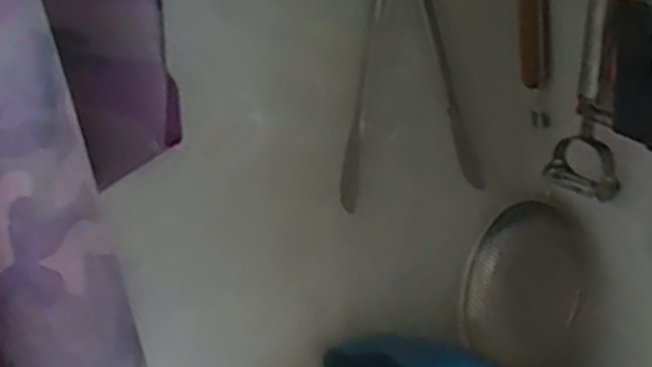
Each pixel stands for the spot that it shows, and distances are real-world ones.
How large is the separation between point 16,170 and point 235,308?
25.6 cm

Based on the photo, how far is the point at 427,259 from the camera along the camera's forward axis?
0.85 metres

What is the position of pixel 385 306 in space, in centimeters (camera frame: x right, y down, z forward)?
(6.4, 13.1, 84.9)

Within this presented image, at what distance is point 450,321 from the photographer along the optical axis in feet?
2.46

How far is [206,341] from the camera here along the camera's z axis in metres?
0.71

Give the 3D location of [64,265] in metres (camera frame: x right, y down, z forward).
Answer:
(-0.180, 0.056, 0.557)

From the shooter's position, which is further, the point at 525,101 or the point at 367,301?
the point at 367,301

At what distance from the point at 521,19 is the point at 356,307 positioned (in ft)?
1.14

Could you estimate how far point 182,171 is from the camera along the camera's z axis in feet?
2.06

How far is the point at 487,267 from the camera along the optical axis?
74.6cm

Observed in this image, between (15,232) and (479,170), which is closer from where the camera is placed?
(15,232)

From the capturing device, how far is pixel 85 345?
572 mm

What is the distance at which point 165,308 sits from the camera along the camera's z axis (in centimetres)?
66.5

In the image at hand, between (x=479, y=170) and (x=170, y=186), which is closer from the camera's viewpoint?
(x=170, y=186)

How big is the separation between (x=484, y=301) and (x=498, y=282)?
0.078 ft

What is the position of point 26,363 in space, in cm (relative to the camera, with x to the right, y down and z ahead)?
(-20.0, 12.1, 54.7)

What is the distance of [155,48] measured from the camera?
0.61m

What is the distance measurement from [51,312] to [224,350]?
21.4 centimetres

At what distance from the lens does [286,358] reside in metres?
0.78

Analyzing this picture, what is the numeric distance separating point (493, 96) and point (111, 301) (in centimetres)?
35.6

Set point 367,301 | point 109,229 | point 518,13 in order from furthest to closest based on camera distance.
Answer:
point 367,301
point 518,13
point 109,229

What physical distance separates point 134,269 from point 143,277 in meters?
0.01

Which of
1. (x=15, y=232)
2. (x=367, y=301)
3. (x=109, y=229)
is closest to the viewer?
(x=15, y=232)
